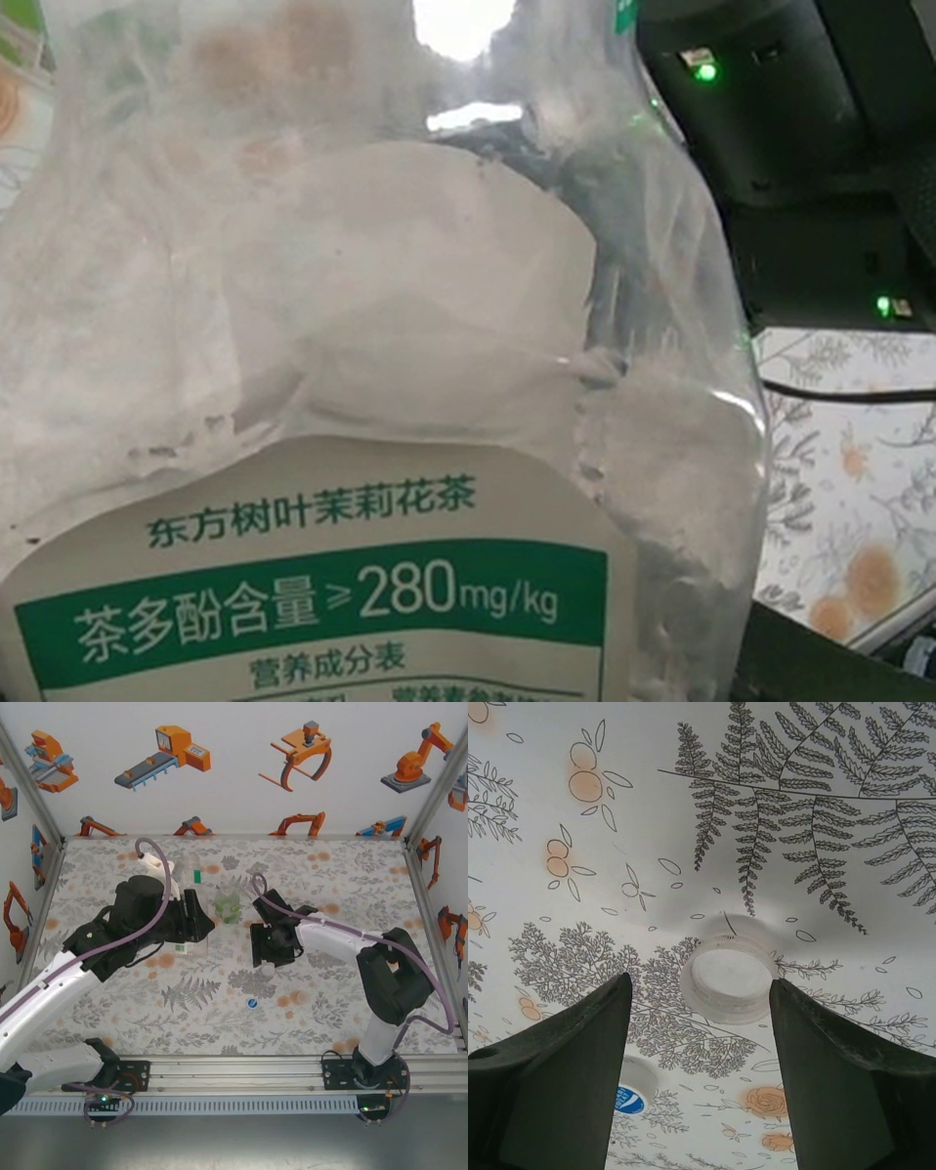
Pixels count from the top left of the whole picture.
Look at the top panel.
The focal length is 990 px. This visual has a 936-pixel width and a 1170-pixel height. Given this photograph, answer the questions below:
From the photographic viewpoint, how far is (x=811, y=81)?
0.732 feet

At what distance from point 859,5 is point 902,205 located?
49mm

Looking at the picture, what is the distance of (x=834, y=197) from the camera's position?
24.9 centimetres

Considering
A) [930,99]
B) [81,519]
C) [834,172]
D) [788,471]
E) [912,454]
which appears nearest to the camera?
[81,519]

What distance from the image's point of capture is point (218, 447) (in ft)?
0.226

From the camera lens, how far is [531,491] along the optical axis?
71mm

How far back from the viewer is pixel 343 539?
2.70 inches

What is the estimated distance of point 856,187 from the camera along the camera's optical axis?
240mm

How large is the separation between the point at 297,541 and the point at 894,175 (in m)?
0.203

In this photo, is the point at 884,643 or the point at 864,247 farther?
the point at 884,643

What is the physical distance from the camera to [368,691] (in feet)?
0.229

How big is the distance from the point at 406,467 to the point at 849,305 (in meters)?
0.226

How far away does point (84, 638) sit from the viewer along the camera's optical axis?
6.9 cm

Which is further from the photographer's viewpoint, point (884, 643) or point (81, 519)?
point (884, 643)

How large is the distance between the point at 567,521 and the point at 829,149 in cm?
18.7

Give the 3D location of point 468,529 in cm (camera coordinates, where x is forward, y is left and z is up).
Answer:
(7.0, 0.0, -1.3)

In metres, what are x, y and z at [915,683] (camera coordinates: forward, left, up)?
(0.079, -0.035, -0.026)
